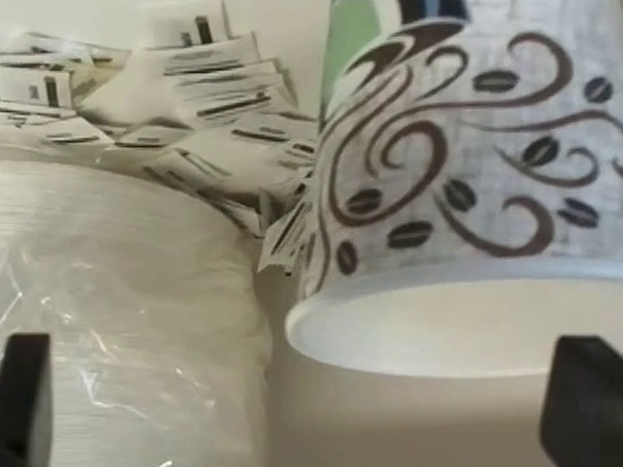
Looking at this photo, what's the depth of the spot at pixel (166, 43)?
Roughly 29.5 centimeters.
please estimate depth for the spot at pixel (356, 113)
Roughly 20.6 centimeters.
Quick one: depth of the spot at pixel (319, 233)?
Roughly 20.4 centimeters.
i need the depth for the spot at pixel (146, 222)
Roughly 35.8 centimeters.
Depth comparison between the spot at pixel (157, 455) and the spot at pixel (414, 311): which is farther?
The spot at pixel (157, 455).
what depth is the spot at pixel (277, 145) at
Roughly 36.7 centimeters.
Please estimate how far the spot at pixel (146, 222) lies from the spot at pixel (157, 455).
Roughly 9.2 centimeters.
